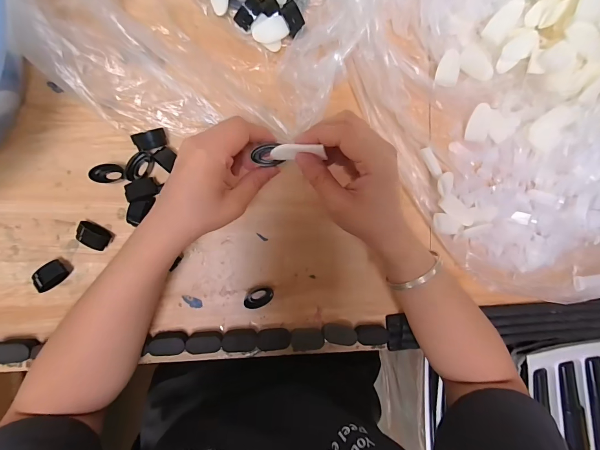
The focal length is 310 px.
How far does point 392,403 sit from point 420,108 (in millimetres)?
799

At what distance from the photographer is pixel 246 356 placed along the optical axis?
0.357 meters

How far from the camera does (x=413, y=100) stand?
36.2cm

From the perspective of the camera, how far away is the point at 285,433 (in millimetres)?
319

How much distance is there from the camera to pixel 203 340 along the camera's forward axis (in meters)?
0.335

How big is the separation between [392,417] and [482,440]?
0.684 m

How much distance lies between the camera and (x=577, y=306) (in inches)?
15.24

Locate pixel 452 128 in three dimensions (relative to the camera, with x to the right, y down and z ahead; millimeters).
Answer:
(183, -116, 375)

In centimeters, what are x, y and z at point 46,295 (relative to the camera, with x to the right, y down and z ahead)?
(-27.4, 7.6, 33.6)

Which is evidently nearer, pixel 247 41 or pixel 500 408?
pixel 500 408

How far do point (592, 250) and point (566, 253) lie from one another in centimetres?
3.0

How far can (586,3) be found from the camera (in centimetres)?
30.3

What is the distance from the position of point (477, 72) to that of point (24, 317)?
56.1cm

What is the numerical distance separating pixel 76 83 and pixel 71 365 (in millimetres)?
252

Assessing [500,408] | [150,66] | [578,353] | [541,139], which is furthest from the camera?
[578,353]

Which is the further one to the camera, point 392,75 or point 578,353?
point 578,353

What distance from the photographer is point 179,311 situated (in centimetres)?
34.7

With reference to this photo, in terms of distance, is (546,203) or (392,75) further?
(546,203)

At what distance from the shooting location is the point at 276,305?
1.180 feet

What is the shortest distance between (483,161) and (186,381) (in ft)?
1.597

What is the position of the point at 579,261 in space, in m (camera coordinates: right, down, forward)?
(0.338, 0.044, 0.377)

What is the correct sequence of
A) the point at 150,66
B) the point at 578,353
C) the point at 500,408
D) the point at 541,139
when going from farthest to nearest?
the point at 578,353 > the point at 541,139 > the point at 150,66 > the point at 500,408

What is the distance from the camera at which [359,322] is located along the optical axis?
37.0 cm
